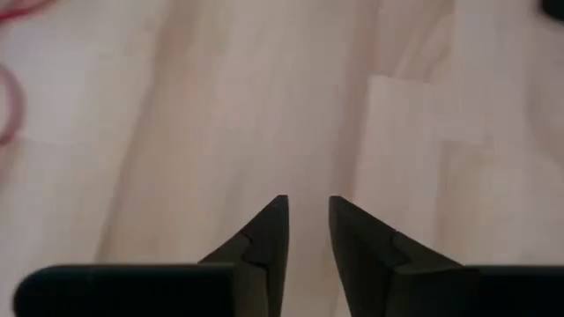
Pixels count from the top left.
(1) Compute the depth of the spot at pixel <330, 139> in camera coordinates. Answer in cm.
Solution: 17.5 centimetres or so.
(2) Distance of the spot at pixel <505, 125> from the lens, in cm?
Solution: 17.0 centimetres.
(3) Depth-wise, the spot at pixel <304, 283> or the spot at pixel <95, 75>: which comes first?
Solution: The spot at pixel <304, 283> is the nearer one.
